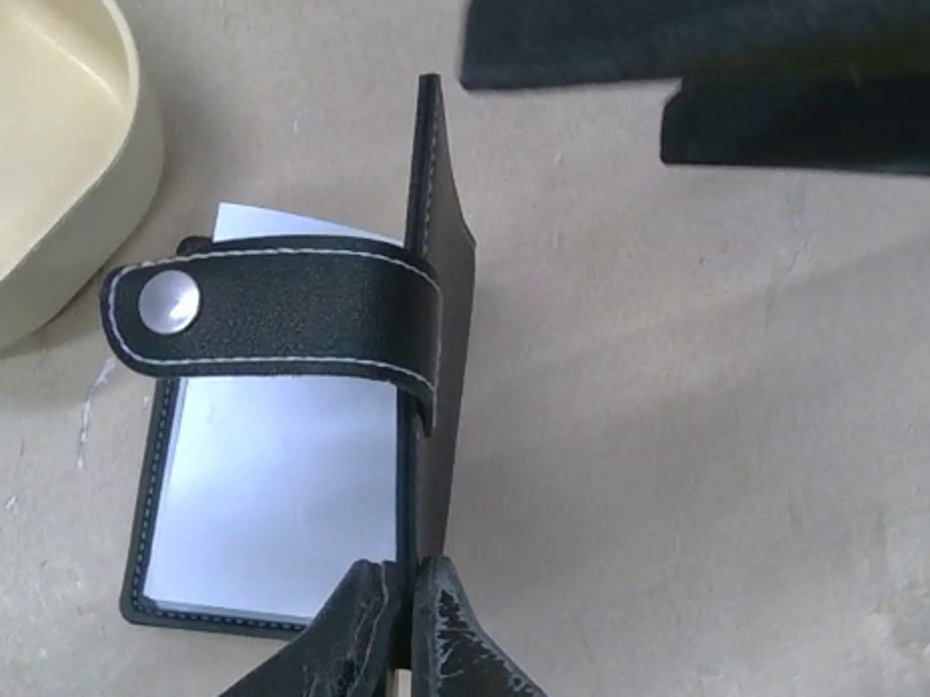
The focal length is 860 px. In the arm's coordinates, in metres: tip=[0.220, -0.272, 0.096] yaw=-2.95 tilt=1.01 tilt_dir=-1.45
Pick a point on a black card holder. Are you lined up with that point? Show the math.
Black card holder: pixel (319, 305)
Where the gripper would land if it went straight down: (388, 584)
Error right in the picture ≈ -0.015 m
Error up in the picture ≈ 0.039 m
Picture right, in the arm's axes = (cos(yaw), sin(yaw)) = (cos(-2.95), sin(-2.95)) = (-0.982, -0.190)
Picture up, in the arm's axes = (-sin(yaw), cos(yaw)) = (0.190, -0.982)
Move = error right · picture right + error up · picture up = -0.015 · (-0.982, -0.190) + 0.039 · (0.190, -0.982) = (0.022, -0.035) m
Target = tip + move = (0.220, -0.272) + (0.022, -0.035) = (0.242, -0.307) m
Length of the move = √(0.022² + (-0.035)²) = 0.041 m
Lined up (within 0.02 m)? 0.041 ≥ 0.02, so no
